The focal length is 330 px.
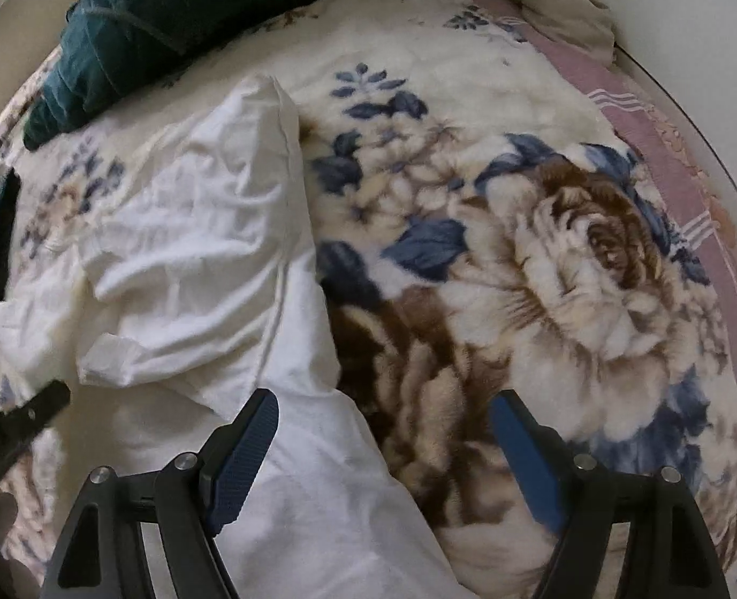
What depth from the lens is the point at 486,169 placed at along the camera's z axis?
0.718 feet

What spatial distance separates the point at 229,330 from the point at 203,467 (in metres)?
0.12

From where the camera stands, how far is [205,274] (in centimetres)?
19.2

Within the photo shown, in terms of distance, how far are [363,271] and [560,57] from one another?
0.33 meters

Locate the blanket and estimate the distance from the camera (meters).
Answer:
[547,264], 0.196 meters

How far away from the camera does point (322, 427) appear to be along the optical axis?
15.7 centimetres

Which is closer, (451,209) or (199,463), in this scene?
(199,463)

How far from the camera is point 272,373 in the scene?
171mm

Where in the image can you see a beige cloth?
(553, 1)

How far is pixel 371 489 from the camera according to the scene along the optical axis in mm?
147

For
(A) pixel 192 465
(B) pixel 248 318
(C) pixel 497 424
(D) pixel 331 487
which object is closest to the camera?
(A) pixel 192 465

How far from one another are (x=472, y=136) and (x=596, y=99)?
0.17 meters

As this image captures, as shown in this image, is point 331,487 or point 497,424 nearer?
point 497,424

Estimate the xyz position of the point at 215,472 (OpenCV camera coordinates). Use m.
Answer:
(-0.038, 0.042, 0.067)

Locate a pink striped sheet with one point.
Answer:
(679,201)

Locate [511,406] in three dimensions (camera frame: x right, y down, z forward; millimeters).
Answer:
(46, 34, 94)

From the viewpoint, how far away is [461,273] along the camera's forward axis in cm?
19.9

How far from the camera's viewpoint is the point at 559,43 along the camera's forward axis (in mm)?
252

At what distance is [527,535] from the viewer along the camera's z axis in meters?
0.15

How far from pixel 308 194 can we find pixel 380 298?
3.62 inches
